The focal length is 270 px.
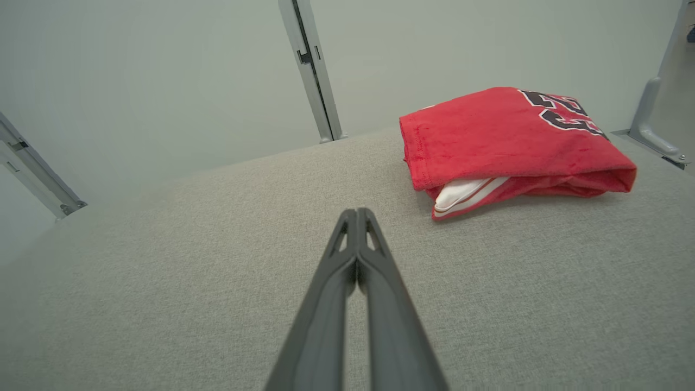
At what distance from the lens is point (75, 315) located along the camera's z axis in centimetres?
29.8

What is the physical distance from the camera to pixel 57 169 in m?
0.913

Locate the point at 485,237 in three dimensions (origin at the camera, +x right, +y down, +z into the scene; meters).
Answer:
(0.133, 0.041, 0.257)

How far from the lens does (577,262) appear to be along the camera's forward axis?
21.9 cm

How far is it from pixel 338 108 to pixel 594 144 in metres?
0.679

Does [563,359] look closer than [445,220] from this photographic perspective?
Yes

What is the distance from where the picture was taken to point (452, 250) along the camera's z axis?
0.254 metres

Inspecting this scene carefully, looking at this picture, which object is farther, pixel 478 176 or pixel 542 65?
pixel 542 65

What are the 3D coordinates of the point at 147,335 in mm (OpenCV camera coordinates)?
(-197, 140, 258)

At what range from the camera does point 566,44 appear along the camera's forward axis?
0.726 metres

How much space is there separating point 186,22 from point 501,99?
79.5cm

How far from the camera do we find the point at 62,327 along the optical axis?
290mm

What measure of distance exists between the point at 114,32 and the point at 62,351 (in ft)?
2.651

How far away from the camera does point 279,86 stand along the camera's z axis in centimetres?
79.1

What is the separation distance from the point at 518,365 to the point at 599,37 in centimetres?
97.1

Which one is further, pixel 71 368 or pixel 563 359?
pixel 71 368

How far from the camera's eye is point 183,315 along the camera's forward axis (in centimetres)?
26.4

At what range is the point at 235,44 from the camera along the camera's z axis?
28.51 inches

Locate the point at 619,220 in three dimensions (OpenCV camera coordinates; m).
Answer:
(0.253, 0.024, 0.240)

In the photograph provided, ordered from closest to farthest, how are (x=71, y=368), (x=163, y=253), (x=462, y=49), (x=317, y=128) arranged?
1. (x=71, y=368)
2. (x=163, y=253)
3. (x=462, y=49)
4. (x=317, y=128)

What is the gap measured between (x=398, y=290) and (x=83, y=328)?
39.0cm

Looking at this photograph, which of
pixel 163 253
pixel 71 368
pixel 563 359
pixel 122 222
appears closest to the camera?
pixel 563 359

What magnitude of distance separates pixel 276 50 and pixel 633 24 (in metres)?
0.995
